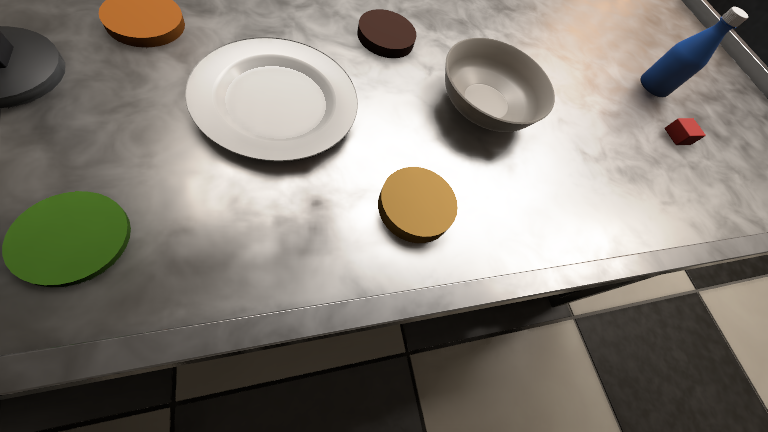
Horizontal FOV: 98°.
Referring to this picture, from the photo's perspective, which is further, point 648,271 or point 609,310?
point 609,310

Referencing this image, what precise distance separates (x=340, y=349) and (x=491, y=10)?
1064 millimetres

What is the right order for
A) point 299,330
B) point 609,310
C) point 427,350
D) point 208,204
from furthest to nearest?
1. point 609,310
2. point 427,350
3. point 208,204
4. point 299,330

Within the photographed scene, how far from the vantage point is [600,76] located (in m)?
0.68

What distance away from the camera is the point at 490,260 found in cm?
43.2

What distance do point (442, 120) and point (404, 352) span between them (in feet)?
3.06

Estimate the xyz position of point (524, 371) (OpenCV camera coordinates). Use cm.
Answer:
(52.6, 58.2, 126.2)

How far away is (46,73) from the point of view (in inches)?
15.65

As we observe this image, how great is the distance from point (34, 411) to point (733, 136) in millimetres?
1818

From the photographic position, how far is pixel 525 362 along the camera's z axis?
1.28 m

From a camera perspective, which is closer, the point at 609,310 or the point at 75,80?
the point at 75,80

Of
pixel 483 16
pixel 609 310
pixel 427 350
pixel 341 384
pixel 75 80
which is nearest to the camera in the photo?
pixel 75 80

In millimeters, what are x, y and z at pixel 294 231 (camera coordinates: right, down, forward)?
(-104, 18, 393)

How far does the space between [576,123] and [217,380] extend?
1176 mm

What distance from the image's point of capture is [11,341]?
11.52 inches

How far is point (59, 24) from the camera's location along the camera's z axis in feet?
1.48

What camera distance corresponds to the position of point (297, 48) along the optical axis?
50.2cm

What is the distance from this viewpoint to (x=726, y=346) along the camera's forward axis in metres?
1.51

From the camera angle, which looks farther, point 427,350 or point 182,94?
point 427,350

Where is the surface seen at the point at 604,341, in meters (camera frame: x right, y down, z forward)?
(0.908, 0.517, 1.389)

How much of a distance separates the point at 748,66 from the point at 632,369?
1130mm

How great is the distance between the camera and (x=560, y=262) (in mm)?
454

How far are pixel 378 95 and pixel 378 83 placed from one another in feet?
0.09
